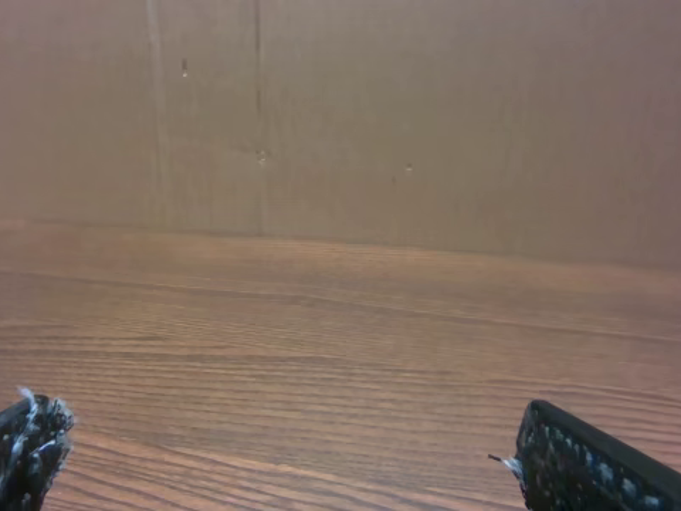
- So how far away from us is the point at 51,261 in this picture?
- Approximately 554mm
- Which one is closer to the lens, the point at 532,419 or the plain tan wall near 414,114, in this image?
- The point at 532,419
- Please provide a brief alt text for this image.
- Robot gripper over an empty wood-grain surface
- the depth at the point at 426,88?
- Approximately 559mm
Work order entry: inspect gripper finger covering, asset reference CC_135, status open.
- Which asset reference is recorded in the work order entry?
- CC_135
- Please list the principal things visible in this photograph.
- Wood-grain surface, brown vertical panel, two black gripper fingers
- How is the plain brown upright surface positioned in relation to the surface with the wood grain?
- The plain brown upright surface stands behind the wood-grain surface.
